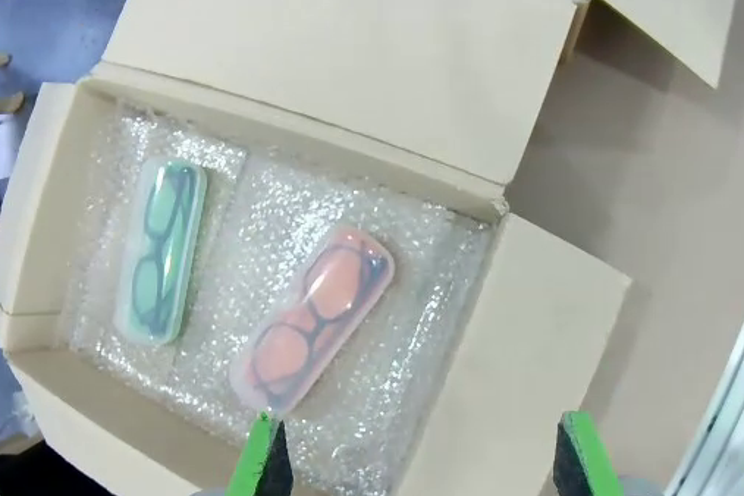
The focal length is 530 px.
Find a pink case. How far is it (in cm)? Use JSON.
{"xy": [349, 272], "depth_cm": 42.2}
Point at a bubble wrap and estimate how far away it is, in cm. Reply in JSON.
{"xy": [272, 209], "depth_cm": 43.2}
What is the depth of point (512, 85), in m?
0.310
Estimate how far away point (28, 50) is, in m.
1.668
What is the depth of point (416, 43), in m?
0.321
